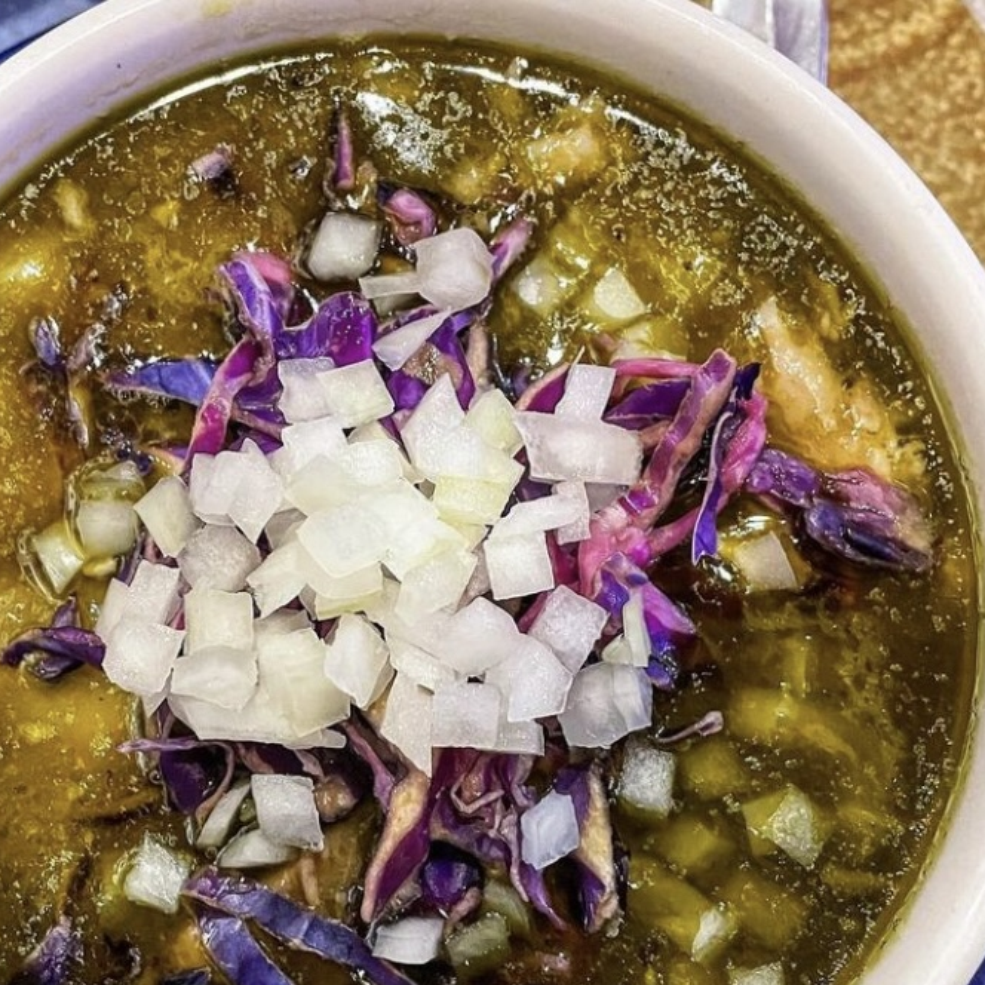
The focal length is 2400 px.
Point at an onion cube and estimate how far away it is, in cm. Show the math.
Pixel: (579, 450)
Endpoints: (515, 426), (640, 463)
Size in the image = sqrt((640 - 515)^2 + (463 - 426)^2) = 130 px
Actual size: about 1.3 cm
Distance from the camera = focal length * actual size / size in the image = 2400 * 1.3 / 130 = 24.0 cm
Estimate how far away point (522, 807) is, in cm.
24.7
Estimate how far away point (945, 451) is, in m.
0.25
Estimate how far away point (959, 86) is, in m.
0.30
